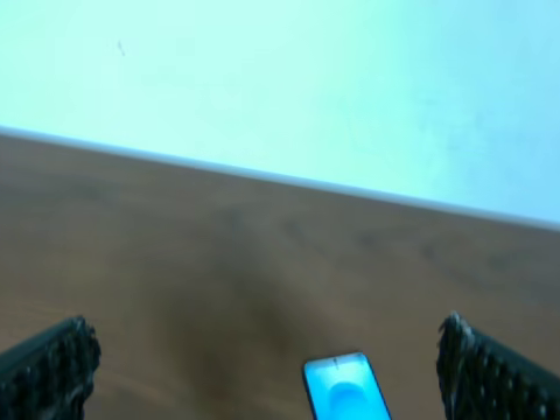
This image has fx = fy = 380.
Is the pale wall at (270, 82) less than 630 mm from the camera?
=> yes
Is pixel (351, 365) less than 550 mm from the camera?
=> yes
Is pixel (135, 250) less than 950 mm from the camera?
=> yes
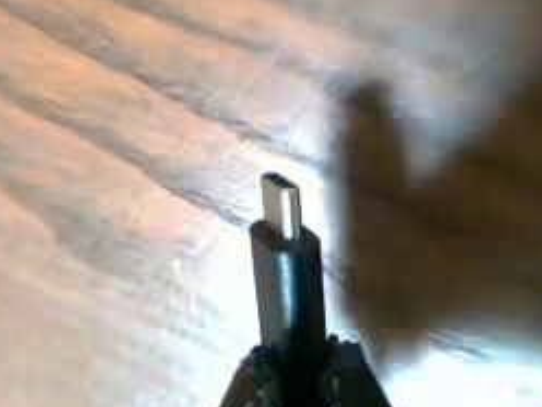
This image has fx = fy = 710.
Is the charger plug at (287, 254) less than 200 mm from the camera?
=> yes
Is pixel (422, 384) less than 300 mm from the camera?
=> yes
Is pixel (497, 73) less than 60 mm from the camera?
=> no
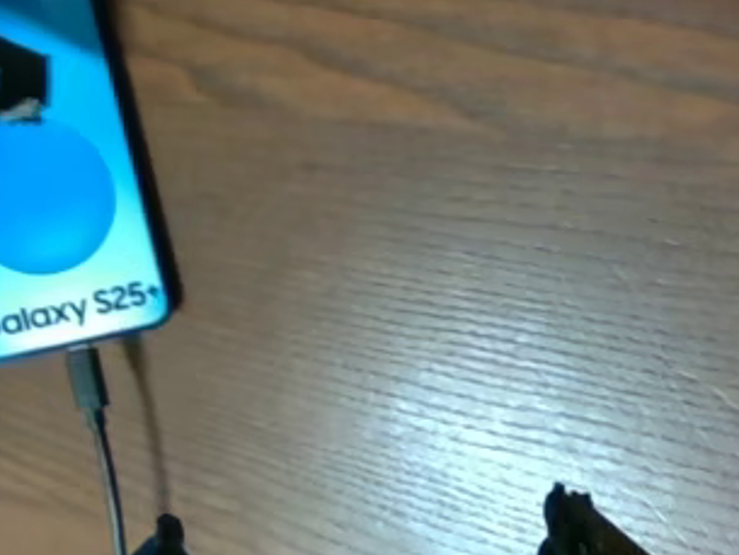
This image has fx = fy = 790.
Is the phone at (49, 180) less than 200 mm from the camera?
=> no
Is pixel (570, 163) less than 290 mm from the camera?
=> yes
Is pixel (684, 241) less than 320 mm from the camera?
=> yes
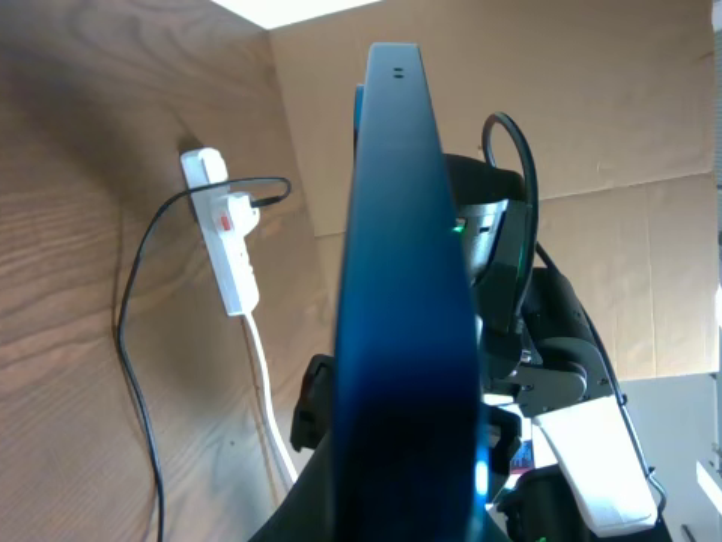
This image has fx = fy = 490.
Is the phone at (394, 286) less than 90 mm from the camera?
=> yes
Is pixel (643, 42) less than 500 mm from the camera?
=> no
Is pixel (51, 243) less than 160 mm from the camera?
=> no
